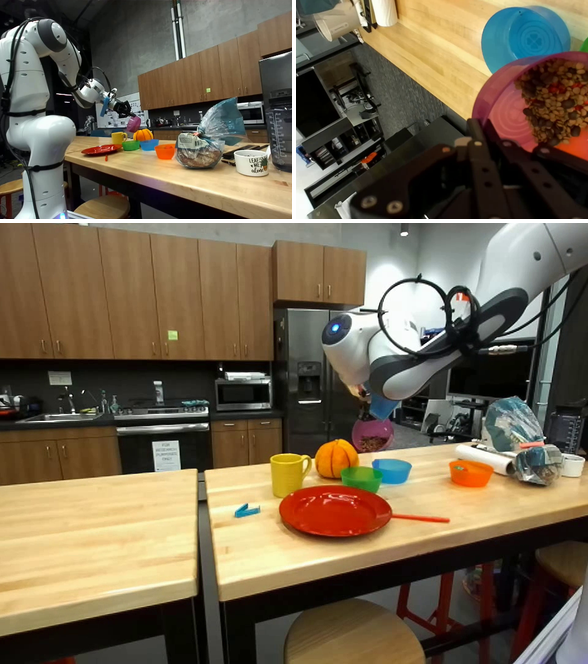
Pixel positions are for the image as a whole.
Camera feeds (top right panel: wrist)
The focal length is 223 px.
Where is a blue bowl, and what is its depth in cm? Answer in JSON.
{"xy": [521, 39], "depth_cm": 33.0}
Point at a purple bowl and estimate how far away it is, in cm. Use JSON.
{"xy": [508, 112], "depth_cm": 20.5}
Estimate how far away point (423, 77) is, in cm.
62.6
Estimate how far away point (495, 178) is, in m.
0.090
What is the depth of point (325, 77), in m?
4.079
